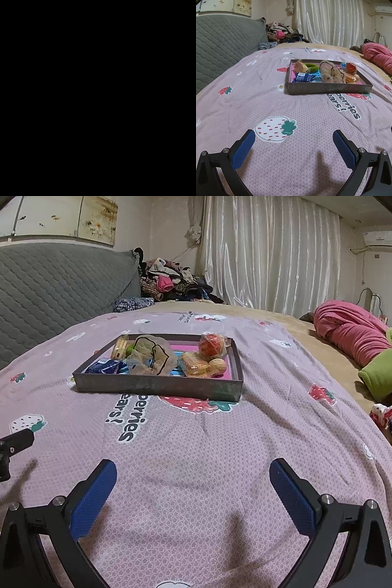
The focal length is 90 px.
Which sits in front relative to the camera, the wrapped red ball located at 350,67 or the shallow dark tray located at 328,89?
the shallow dark tray
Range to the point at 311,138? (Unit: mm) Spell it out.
one hundred forty-five millimetres
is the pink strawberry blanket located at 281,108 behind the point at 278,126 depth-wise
yes
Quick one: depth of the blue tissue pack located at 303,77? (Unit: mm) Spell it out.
two hundred seventy-nine millimetres
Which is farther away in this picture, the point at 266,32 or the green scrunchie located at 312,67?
the point at 266,32
